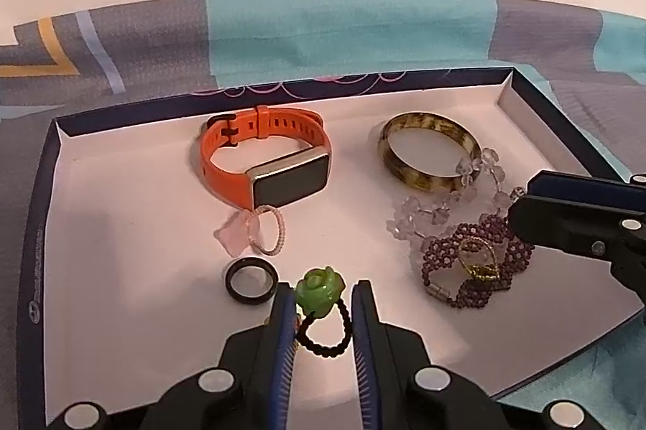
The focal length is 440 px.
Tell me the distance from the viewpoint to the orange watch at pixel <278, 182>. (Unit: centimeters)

~20.1 centimeters

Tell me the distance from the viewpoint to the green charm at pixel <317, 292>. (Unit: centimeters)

~12.6 centimeters

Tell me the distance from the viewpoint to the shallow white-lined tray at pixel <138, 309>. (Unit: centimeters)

~16.7 centimeters

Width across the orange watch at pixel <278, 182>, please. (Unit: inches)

~2.5 inches

